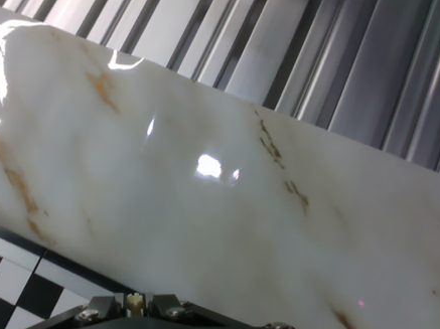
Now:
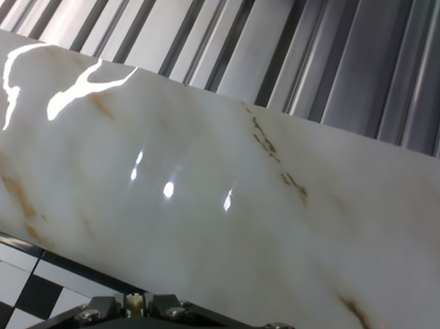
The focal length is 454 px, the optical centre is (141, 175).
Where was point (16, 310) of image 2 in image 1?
[17, 308]
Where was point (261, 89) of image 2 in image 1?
[271, 89]
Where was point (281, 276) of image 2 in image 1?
[277, 284]
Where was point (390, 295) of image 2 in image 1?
[381, 308]
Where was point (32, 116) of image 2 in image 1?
[36, 104]
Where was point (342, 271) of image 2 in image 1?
[337, 282]
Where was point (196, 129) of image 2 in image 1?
[202, 129]
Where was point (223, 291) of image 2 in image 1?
[219, 296]
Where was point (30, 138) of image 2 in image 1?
[33, 129]
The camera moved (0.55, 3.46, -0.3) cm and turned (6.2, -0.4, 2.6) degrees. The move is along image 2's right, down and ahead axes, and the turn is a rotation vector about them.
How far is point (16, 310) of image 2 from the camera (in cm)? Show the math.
In image 1: (17, 308)
Lens distortion: small
With the camera's turn undone = (17, 308) rotated by (-6.2, 0.4, -2.6) degrees = (23, 369)
Parallax in y = 369 - 310 = 59 px
Pixels from centre = 369 - 175 = 194 px
Depth = (focal length * move down - pixels from centre * move ahead) / parallax = (454 * 3.46 - 194 * (-0.3)) / 59 = (1570.84 - (-58.2)) / 59 = 1629.04 / 59 = 27.6 cm
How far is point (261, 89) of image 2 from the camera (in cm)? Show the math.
In image 1: (271, 89)
Lens distortion: small
With the camera's turn undone = (271, 89) rotated by (-6.2, 0.4, -2.6) degrees = (270, 133)
Parallax in y = 133 - 89 = 44 px
Pixels from centre = 133 - 175 = -42 px
Depth = (focal length * move down - pixels from centre * move ahead) / parallax = (454 * 3.46 - (-42) * (-0.3)) / 44 = (1570.84 - 12.6) / 44 = 1558.24 / 44 = 35.4 cm
